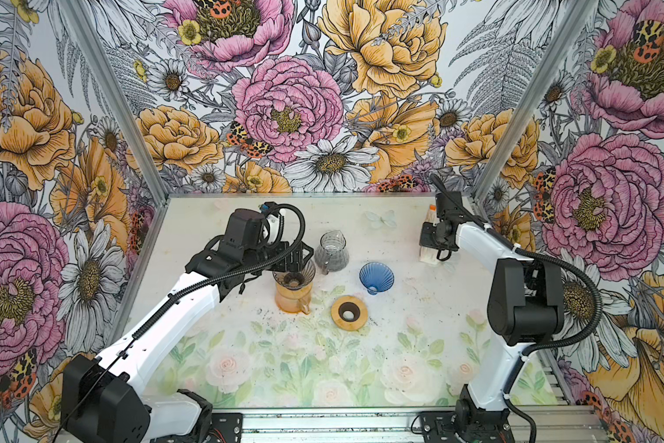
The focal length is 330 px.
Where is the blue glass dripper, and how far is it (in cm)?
(376, 277), 97.5 cm
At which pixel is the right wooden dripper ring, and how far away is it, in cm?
(349, 326), 89.2 cm
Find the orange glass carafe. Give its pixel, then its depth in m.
(287, 300), 0.894 m
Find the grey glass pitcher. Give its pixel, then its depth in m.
(336, 257), 0.989 m
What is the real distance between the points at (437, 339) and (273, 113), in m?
0.806
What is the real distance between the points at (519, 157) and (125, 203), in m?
1.245
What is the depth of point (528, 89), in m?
0.960
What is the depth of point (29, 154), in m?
0.676
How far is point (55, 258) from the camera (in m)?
0.751
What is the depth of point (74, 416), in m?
0.427
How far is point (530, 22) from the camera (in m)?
0.838
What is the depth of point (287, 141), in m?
1.104
